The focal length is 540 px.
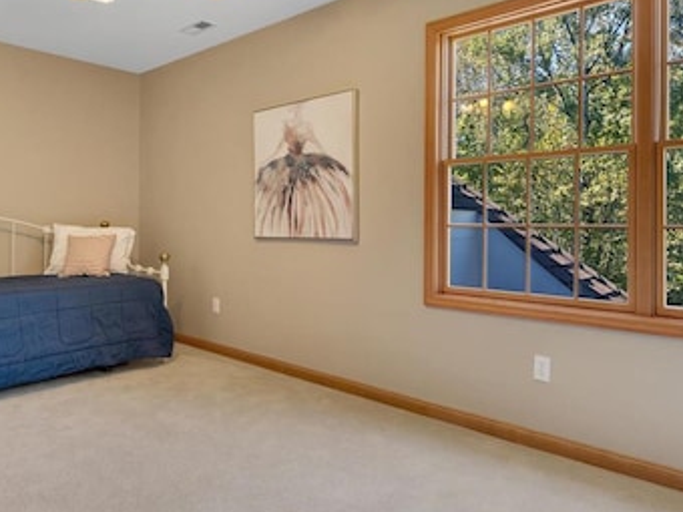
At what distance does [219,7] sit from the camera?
3451 millimetres

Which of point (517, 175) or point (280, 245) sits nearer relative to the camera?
point (517, 175)

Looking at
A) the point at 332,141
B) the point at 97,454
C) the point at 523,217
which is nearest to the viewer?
the point at 97,454

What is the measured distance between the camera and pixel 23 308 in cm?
320

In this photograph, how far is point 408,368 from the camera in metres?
3.24

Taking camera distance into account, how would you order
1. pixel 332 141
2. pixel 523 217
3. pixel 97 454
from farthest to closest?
1. pixel 332 141
2. pixel 523 217
3. pixel 97 454

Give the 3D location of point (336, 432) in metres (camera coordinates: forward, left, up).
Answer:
(2.87, 0.04, -0.90)

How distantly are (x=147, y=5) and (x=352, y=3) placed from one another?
1355mm

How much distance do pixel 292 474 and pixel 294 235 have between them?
176cm

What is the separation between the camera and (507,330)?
113 inches

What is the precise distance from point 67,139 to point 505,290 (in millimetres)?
3752

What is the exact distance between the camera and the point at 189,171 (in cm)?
452

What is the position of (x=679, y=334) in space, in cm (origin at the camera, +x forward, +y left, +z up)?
(240, -136, -31)

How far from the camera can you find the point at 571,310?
2.70 meters

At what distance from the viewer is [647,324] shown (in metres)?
2.48

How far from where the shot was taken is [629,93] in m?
2.58

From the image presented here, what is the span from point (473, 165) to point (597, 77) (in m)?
0.72

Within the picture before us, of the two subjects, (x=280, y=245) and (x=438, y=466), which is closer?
(x=438, y=466)

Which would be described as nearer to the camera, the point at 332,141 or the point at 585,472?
the point at 585,472

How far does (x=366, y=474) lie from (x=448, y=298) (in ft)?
3.48

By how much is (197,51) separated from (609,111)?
3.15 m

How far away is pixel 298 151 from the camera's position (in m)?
3.69

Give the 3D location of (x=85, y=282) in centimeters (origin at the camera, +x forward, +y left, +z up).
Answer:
(365, 182, -18)
